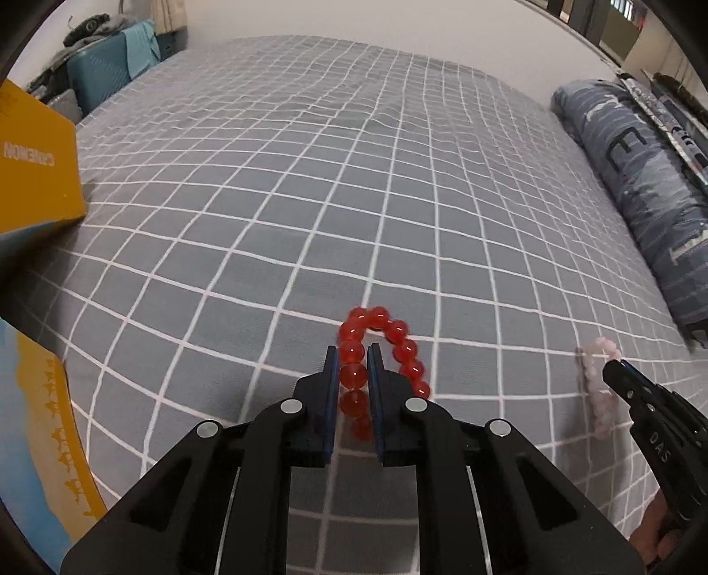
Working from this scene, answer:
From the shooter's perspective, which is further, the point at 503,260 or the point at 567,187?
the point at 567,187

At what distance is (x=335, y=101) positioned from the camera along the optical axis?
0.394 meters

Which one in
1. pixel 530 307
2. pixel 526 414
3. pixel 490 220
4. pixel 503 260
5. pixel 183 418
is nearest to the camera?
pixel 183 418

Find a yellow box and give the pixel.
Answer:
(35, 177)

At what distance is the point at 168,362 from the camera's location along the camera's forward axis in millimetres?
128

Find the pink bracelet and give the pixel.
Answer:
(595, 389)

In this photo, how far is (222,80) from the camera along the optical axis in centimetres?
43.2

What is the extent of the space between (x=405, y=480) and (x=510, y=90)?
1.024 m

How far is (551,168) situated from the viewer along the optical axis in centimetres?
42.3

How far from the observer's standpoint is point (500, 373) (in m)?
0.157

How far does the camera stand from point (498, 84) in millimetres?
598

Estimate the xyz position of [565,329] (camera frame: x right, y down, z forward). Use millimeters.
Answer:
(190, 35, 187)

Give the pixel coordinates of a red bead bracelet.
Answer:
(405,350)

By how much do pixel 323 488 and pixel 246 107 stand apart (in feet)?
1.624

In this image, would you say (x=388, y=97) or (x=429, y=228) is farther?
(x=388, y=97)

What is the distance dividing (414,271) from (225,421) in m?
0.159

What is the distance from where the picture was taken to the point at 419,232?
0.224 meters

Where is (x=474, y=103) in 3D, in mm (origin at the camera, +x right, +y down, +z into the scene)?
(303, -468, 511)

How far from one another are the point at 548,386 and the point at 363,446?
0.142 m

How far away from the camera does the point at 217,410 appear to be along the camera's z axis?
4.76 inches

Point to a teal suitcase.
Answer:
(101, 84)
